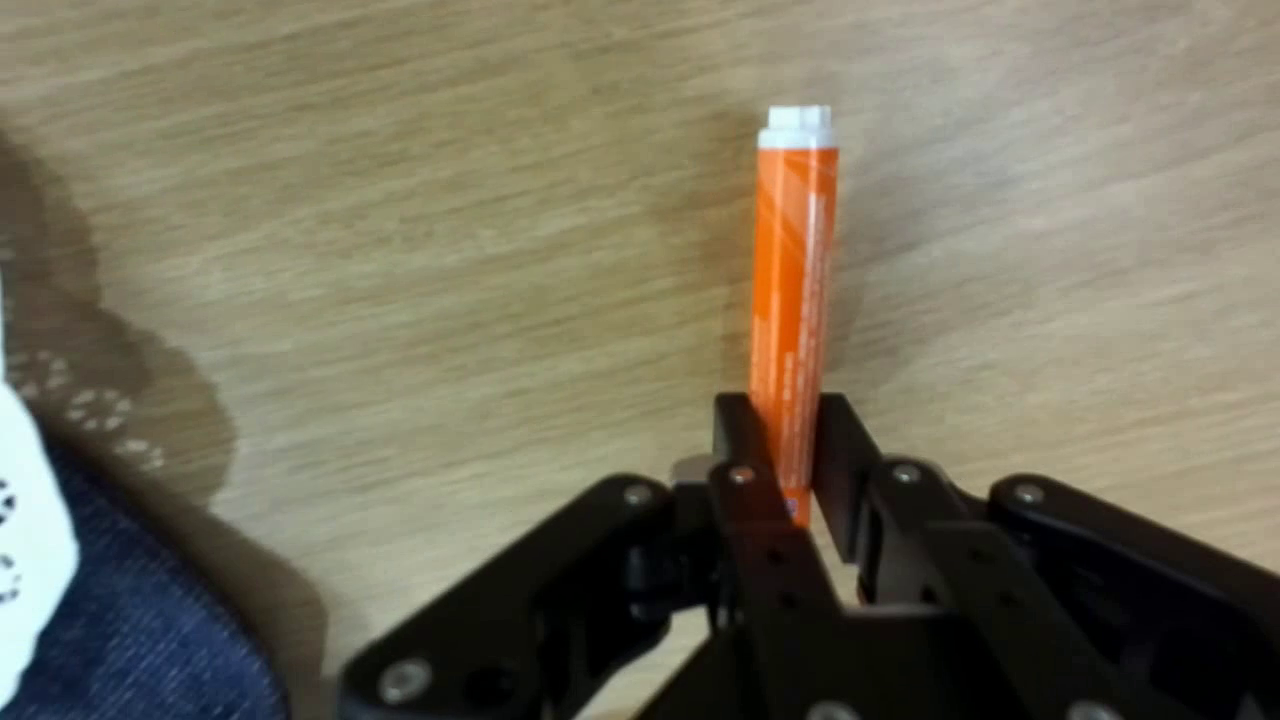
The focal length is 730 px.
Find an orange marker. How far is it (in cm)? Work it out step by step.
Position in the image: (793, 260)
Opposite edges: (752, 313), (825, 316)
Span in the image = sqrt((825 - 752)**2 + (316 - 313)**2) = 73 px
Physical span ~ 1.5 cm
Distance from the camera = focal length * physical span / span in the image = 730 * 1.5 / 73 = 15.0 cm
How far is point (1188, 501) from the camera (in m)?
0.211
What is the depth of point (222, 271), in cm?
16.6
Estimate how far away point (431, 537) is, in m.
0.195
